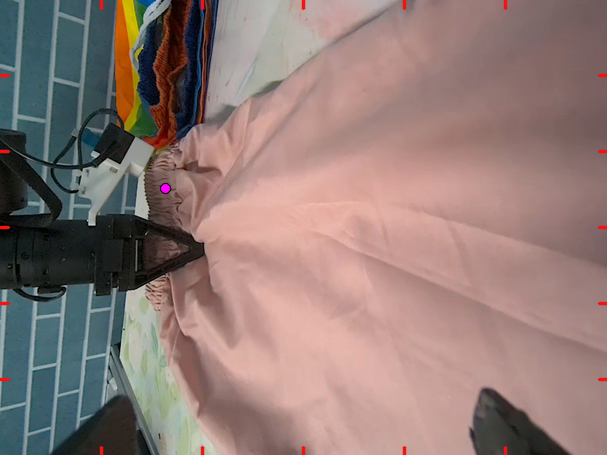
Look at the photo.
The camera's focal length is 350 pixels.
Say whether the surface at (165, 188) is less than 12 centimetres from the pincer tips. No.
